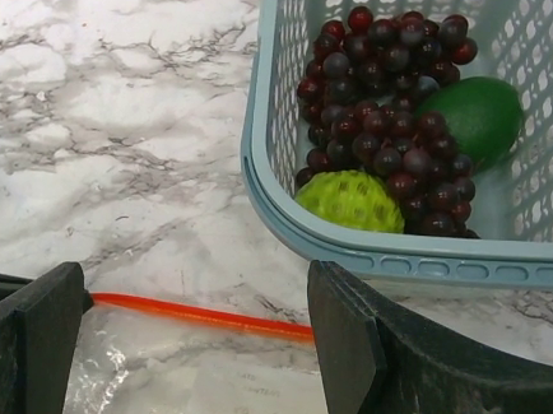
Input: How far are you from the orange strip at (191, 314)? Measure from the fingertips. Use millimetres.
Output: Something like 233 millimetres.
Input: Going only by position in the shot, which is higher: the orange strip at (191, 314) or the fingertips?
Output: The fingertips are higher in the shot.
